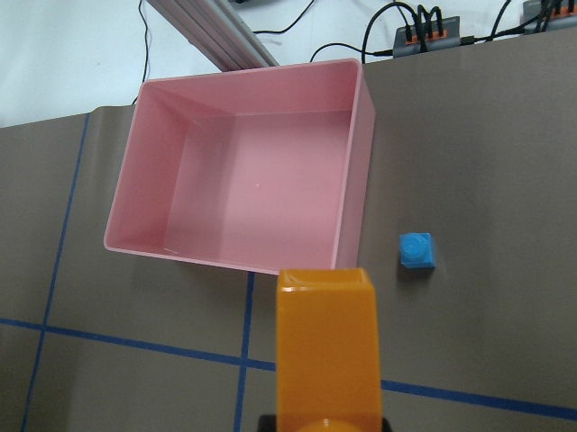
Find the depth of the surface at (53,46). approx. 111.1 centimeters
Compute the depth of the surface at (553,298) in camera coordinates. approx. 40.7 centimeters
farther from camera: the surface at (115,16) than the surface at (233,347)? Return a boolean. true
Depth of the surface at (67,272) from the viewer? approx. 71.6 centimeters
